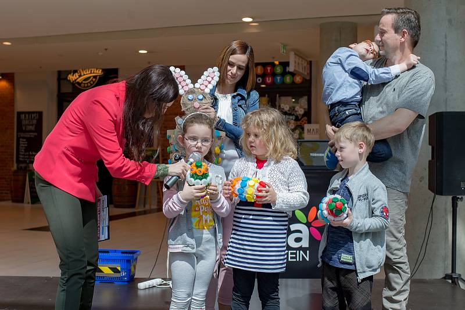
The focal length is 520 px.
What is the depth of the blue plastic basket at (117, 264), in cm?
377.3
